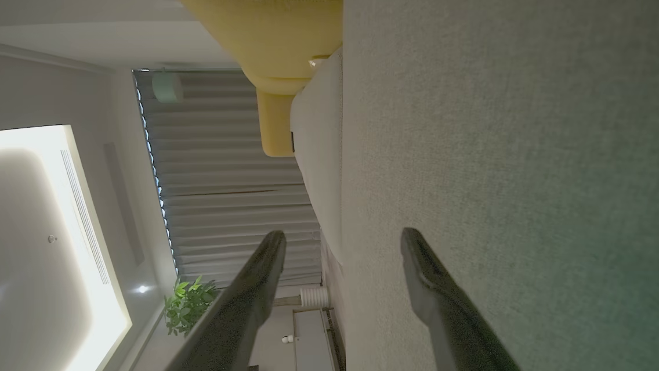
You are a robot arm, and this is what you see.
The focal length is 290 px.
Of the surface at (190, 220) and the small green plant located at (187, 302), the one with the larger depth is the surface at (190, 220).
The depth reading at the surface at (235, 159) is 3.9 metres.
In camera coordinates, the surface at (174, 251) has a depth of 4.0 metres.
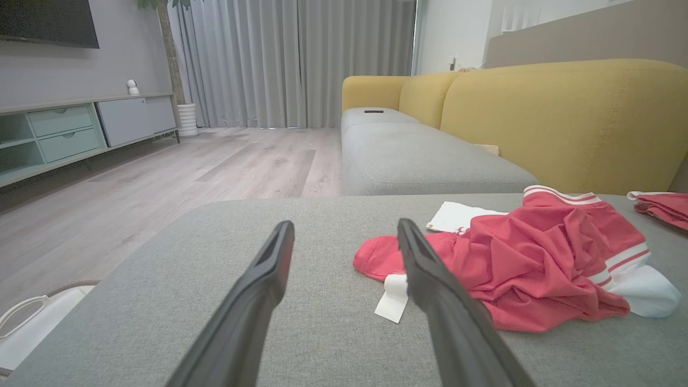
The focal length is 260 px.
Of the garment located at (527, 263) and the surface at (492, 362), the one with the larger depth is the garment located at (527, 263).
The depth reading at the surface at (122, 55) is 2.4 metres.
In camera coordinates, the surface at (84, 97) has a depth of 2.1 metres.
